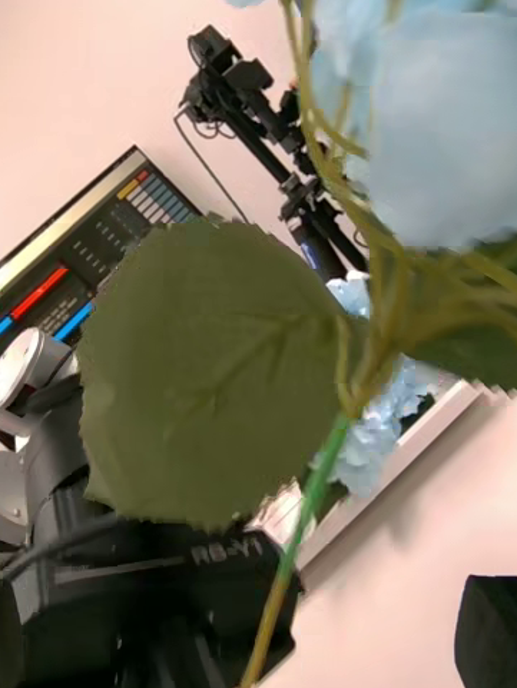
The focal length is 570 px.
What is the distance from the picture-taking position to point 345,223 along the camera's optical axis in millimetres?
1168

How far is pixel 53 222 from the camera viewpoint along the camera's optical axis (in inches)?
78.63

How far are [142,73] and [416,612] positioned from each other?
205.4 centimetres

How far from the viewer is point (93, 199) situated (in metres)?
2.034

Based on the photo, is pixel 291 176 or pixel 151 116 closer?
pixel 291 176

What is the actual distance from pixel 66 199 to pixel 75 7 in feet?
2.270

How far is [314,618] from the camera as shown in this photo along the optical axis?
21.33 inches

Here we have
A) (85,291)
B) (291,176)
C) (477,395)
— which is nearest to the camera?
(477,395)

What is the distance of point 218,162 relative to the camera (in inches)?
84.93

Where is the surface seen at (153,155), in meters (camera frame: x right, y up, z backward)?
(-0.396, 0.719, -2.084)

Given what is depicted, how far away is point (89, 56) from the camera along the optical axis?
6.466 ft

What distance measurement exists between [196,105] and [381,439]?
0.834 m

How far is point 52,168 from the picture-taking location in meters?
2.002

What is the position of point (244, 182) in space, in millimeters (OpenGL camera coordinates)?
(-57, 638, -2188)

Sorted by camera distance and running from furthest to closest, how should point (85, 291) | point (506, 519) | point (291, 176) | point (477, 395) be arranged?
point (85, 291), point (291, 176), point (477, 395), point (506, 519)

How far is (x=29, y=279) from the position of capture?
1972 mm

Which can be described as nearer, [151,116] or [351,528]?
[351,528]

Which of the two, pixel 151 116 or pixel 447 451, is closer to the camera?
pixel 447 451

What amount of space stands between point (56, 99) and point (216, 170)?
645 millimetres

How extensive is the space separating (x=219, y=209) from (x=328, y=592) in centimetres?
181.2

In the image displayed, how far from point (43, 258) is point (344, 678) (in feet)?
6.017

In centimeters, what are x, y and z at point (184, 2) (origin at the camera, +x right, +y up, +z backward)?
(-27.3, 126.4, -199.1)

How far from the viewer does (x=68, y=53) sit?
6.412ft
